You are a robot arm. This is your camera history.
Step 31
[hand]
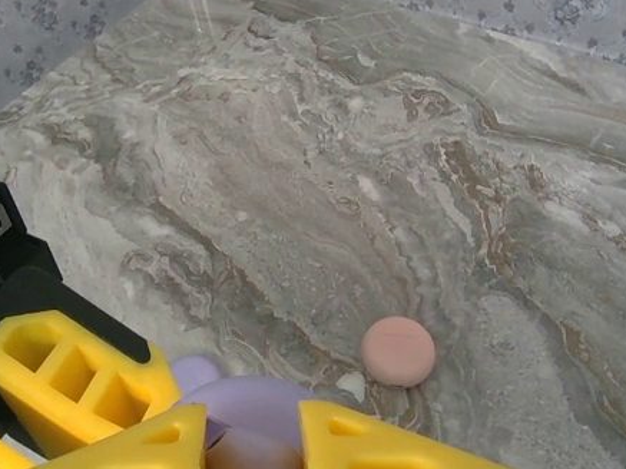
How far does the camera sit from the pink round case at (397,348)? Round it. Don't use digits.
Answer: thirty-eight centimetres
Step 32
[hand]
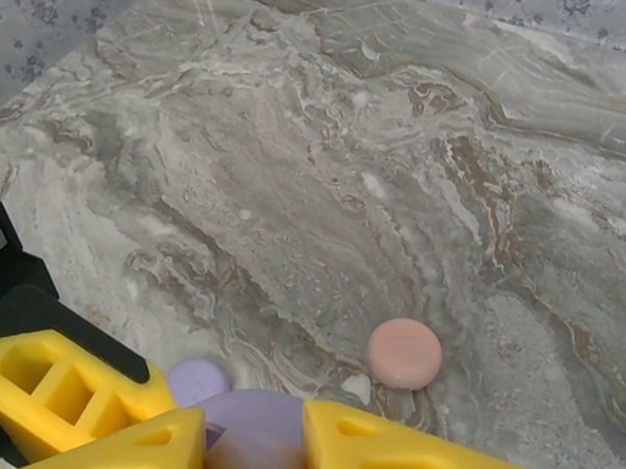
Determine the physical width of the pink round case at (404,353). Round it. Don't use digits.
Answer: five centimetres
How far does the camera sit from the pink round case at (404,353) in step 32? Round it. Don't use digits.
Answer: thirty-seven centimetres
